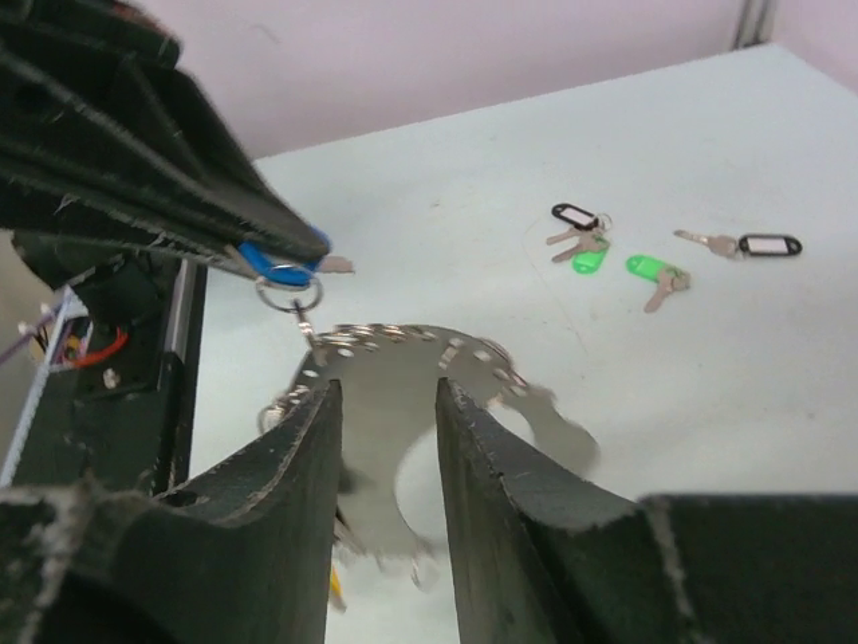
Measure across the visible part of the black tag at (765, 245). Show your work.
Physical size ≈ 4.9 cm
Edge pixels: (739, 245), (802, 245)
Apparent size = 802 - 739 = 63 px
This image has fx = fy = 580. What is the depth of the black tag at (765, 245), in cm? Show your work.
Distance from the camera = focal length × physical size / apparent size = 580 × 4.9 / 63 = 45.1 cm
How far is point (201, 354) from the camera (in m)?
0.503
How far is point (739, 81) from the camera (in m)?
0.650
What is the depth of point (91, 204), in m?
0.144
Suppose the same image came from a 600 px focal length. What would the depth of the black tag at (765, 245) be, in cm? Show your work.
Distance from the camera = focal length × physical size / apparent size = 600 × 4.9 / 63 = 46.7 cm
